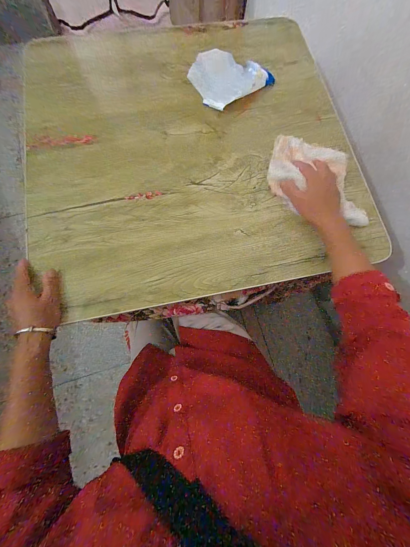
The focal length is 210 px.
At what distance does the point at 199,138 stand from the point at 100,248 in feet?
1.011

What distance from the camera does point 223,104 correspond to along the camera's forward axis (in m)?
0.464

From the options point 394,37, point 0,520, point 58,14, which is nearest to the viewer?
point 0,520

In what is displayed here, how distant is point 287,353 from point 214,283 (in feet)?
0.690

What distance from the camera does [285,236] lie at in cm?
41.7

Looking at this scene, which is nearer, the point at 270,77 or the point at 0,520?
the point at 0,520

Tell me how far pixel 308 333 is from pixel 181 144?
18.21 inches

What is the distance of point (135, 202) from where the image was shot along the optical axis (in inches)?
16.57

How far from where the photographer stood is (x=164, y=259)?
0.395 meters

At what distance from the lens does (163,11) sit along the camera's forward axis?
5.242ft

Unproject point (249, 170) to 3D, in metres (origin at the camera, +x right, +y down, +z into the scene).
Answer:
(0.094, -0.215, 0.447)

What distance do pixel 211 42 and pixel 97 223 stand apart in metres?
0.555

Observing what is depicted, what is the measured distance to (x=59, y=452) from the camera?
0.328 m

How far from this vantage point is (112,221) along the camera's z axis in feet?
1.366

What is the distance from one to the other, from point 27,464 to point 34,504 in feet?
0.163

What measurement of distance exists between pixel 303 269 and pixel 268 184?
188 millimetres

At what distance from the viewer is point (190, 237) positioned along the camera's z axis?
15.99 inches

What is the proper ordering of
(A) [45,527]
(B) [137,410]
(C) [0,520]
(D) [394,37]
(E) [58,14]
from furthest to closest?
(E) [58,14]
(D) [394,37]
(B) [137,410]
(A) [45,527]
(C) [0,520]

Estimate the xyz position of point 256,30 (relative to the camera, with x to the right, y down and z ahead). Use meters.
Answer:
(0.137, -0.645, 0.568)

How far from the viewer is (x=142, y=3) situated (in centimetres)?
157.1

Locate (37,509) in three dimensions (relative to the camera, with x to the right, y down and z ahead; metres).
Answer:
(-0.224, 0.315, 0.286)

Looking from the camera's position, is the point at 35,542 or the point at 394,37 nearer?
the point at 35,542
